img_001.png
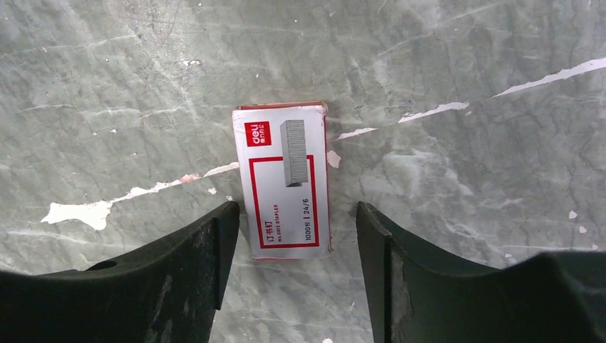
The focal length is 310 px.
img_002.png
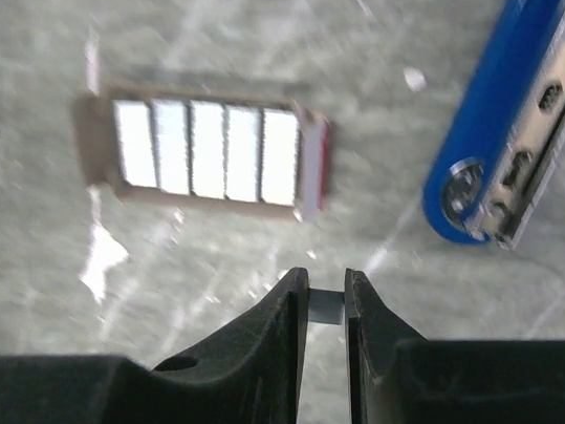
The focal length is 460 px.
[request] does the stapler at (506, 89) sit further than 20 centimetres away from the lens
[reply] no
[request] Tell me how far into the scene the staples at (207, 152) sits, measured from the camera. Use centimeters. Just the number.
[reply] 17.6
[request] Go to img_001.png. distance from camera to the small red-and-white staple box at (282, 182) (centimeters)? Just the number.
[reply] 13.2
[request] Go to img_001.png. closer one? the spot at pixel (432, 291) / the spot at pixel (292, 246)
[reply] spot at pixel (432, 291)
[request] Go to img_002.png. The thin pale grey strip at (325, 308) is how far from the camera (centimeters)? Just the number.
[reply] 15.5
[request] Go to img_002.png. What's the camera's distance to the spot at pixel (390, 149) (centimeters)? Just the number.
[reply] 16.9
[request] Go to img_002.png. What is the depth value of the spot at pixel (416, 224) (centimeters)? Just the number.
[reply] 17.7
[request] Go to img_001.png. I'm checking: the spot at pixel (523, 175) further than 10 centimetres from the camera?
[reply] yes
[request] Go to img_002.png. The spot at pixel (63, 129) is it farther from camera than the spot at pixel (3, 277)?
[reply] no
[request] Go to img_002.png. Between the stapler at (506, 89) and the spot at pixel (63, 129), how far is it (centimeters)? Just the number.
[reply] 16.7
